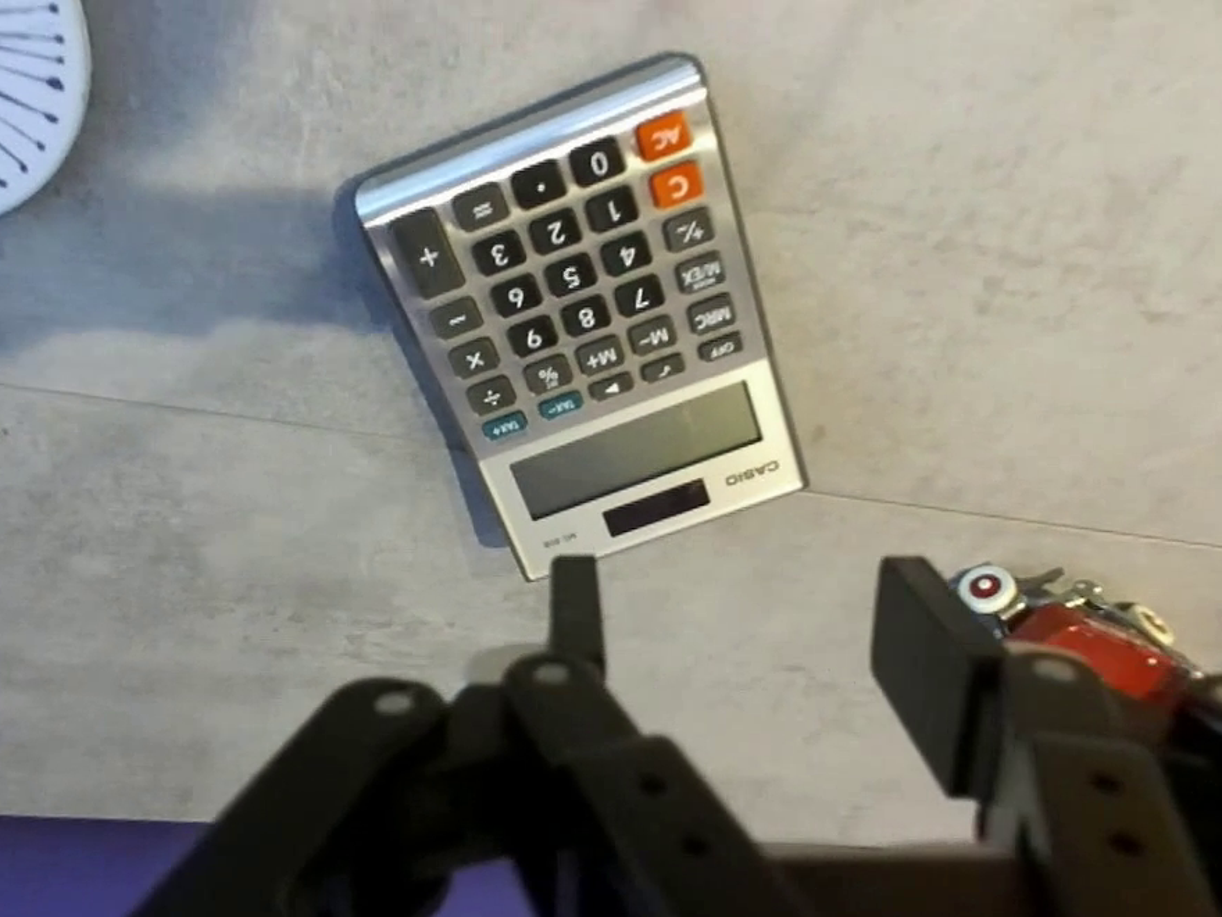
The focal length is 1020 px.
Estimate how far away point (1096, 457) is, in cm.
38.2
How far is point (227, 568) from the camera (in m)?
0.36
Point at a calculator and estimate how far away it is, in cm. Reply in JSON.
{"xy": [557, 238], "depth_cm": 28.6}
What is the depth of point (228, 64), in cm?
26.1
